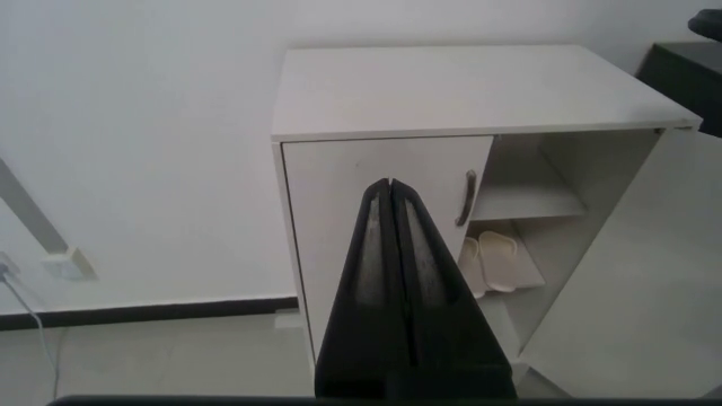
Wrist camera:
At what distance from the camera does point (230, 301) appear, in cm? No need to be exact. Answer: 96 cm
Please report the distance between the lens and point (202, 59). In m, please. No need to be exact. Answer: 0.56 m
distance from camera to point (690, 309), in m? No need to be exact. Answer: 0.51 m
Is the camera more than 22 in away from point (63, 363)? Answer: Yes
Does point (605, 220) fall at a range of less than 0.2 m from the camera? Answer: No
